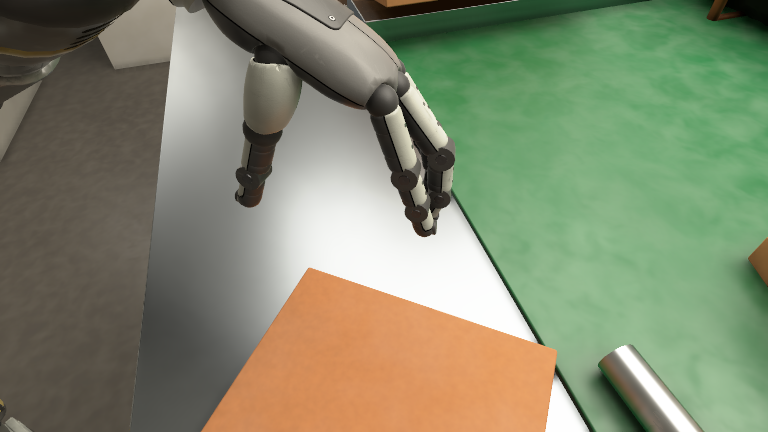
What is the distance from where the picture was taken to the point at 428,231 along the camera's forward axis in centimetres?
22.6

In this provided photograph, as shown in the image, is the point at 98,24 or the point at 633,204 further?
the point at 633,204

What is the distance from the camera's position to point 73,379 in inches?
44.64

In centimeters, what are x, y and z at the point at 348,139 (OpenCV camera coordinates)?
(-4.3, -9.2, 52.2)

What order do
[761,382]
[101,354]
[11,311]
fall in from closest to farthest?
[761,382], [101,354], [11,311]

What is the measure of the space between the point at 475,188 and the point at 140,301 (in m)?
1.213

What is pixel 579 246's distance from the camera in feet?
1.282

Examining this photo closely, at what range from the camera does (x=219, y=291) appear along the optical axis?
376 mm

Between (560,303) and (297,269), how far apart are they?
22.5 centimetres

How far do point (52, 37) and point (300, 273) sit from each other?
0.779ft

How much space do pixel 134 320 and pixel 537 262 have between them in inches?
49.07

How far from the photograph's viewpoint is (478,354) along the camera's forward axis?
0.303 metres

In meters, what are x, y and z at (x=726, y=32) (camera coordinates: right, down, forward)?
(0.533, -0.285, 0.675)

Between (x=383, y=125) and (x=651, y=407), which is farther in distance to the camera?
(x=651, y=407)

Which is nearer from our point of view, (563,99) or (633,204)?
(633,204)

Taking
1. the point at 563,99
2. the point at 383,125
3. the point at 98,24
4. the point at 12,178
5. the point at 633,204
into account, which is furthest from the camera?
the point at 12,178

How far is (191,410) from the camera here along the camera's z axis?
1.008 feet

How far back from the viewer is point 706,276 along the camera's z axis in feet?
1.198

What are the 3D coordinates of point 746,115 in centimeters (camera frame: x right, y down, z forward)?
(43.6, -12.1, 52.2)

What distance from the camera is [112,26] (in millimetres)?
2158

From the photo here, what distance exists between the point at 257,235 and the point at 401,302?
0.550ft

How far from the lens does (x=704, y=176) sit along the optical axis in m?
0.450

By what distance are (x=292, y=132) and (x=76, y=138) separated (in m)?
1.828
